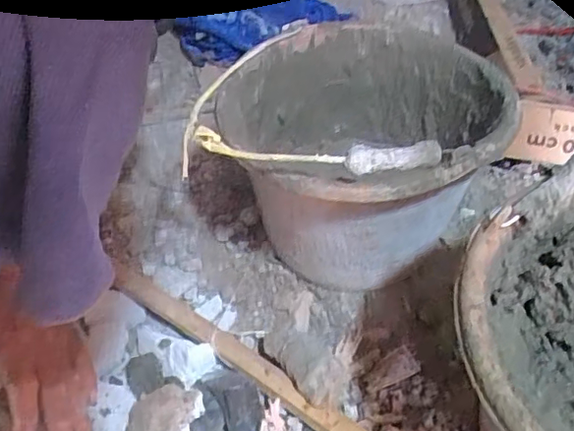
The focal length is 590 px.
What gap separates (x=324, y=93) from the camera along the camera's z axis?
0.692m

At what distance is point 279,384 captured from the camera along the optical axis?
1.707 feet

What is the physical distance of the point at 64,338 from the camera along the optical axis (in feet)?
1.600

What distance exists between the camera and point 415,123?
0.687 metres

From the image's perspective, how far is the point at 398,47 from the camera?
0.658m

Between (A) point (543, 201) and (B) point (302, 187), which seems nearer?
(A) point (543, 201)

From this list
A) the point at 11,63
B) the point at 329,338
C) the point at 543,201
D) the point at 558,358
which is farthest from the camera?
the point at 329,338

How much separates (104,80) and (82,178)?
44 millimetres

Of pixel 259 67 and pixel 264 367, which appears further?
pixel 259 67

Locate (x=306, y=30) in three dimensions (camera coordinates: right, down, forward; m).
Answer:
(0.020, -0.194, 0.627)

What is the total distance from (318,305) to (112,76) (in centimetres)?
40.4

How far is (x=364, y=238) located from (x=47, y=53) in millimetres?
363

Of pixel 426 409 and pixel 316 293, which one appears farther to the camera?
pixel 316 293

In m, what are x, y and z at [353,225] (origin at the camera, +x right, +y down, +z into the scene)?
(0.059, 0.009, 0.532)

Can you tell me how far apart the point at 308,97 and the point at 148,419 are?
0.392 m

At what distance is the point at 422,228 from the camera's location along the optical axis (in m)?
0.551

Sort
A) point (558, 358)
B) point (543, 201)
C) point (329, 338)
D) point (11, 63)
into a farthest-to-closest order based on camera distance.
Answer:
point (329, 338), point (558, 358), point (543, 201), point (11, 63)

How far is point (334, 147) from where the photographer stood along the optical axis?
2.356 feet

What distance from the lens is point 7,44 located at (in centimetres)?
22.5

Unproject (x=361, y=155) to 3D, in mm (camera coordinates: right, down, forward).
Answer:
(56, -45, 448)

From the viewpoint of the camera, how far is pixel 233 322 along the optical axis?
0.598 meters

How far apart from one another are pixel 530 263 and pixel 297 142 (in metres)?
0.331

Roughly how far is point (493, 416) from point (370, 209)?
218 mm
